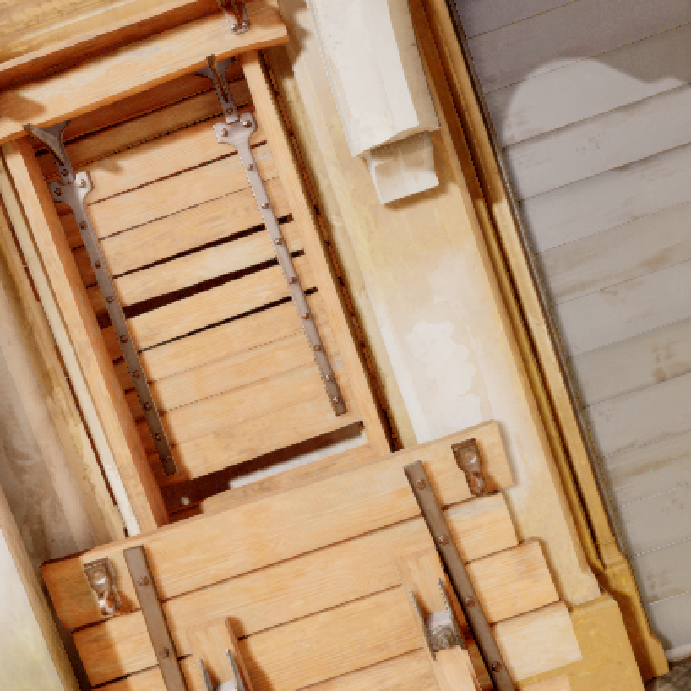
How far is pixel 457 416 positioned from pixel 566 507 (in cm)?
73

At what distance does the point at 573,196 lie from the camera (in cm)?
276

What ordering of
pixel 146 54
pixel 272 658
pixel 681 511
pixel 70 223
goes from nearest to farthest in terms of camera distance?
pixel 146 54, pixel 70 223, pixel 272 658, pixel 681 511

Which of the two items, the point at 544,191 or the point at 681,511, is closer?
the point at 544,191

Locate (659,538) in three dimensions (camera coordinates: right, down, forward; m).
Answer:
(1.61, 0.98, 3.08)

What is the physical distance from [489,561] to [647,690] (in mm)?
1127

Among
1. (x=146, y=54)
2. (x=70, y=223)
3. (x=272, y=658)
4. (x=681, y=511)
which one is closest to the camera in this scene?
(x=146, y=54)

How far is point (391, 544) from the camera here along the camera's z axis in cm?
268

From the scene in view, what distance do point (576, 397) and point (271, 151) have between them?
6.36ft

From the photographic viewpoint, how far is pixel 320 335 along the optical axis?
2.74 metres

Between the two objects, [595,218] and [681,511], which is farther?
[681,511]

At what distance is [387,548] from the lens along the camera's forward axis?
8.81 ft

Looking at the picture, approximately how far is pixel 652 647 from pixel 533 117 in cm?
275

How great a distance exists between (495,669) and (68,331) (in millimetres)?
2624

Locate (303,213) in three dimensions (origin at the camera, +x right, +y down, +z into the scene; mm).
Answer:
(-206, -619, 2456)

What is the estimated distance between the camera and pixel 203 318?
2667 mm

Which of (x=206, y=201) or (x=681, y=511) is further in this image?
(x=681, y=511)

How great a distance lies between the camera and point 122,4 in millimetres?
2373

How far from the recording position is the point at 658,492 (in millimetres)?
3041

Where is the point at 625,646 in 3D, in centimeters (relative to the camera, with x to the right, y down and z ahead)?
(132, 142, 288)

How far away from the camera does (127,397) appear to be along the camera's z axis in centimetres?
269

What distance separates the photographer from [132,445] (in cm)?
260

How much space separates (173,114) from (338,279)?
1.16m
